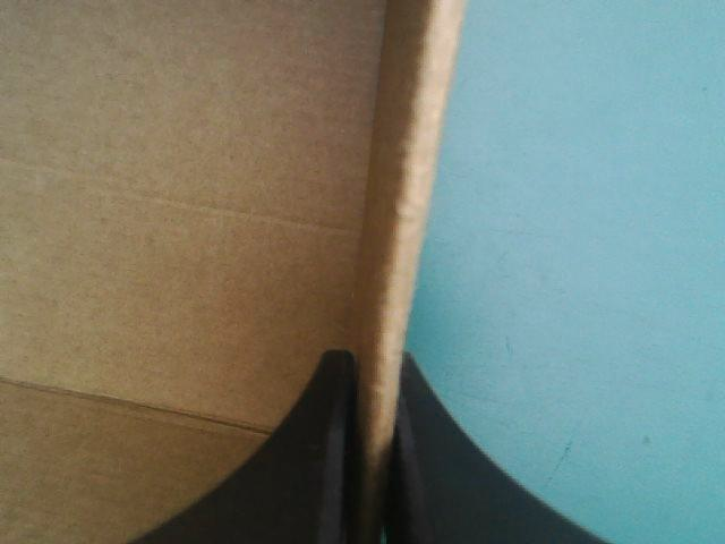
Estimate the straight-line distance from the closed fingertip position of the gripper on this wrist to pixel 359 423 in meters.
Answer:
0.024

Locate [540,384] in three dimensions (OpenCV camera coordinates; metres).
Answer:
(0.087, 0.067, 0.272)

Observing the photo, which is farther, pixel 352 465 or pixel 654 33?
pixel 654 33

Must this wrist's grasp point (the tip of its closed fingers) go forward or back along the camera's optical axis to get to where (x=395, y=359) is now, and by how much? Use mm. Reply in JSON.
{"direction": "back", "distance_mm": 36}

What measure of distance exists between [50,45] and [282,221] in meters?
0.090

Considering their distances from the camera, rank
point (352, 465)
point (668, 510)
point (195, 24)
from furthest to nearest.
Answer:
point (668, 510) > point (195, 24) > point (352, 465)

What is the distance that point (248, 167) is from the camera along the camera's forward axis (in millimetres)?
183

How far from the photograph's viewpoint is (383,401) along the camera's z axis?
0.293 feet

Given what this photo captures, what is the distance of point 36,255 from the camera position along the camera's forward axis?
19.1 cm

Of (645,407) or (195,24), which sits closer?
(195,24)

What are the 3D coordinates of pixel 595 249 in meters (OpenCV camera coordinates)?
(0.113, 0.002, 0.273)

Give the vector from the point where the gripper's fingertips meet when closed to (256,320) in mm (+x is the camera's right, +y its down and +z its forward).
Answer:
(-38, -6, 71)

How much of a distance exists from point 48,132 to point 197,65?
0.054 metres

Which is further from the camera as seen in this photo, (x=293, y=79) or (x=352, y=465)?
(x=293, y=79)

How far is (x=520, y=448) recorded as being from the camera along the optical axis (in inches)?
10.69

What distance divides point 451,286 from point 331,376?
7.05 inches

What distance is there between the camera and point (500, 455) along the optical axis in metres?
0.272

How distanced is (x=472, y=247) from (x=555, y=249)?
1.56 inches

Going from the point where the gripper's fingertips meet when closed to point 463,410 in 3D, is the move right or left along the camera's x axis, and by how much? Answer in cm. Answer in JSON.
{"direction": "right", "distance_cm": 4.9}

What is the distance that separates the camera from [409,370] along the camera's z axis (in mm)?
111

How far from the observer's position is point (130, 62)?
0.580 feet

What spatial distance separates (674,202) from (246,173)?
0.681 ft

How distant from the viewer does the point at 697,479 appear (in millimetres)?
266

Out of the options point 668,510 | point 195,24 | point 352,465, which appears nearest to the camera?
point 352,465

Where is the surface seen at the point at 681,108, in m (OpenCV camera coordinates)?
(0.154, -0.066, 0.273)

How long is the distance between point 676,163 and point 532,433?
0.147m

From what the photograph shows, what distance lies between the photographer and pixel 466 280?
0.905ft
